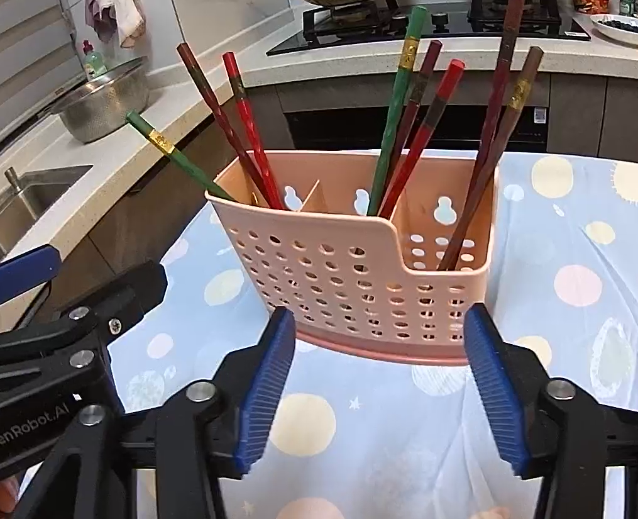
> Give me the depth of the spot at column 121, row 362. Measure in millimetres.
around 362 millimetres
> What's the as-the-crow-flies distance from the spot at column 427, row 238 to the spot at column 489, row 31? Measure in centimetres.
around 67.0 centimetres
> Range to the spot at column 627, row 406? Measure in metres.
around 0.204 metres
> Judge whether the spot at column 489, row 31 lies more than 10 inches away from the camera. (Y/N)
Y
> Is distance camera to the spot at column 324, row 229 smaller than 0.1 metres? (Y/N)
N
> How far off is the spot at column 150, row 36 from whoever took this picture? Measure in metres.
around 0.830 metres
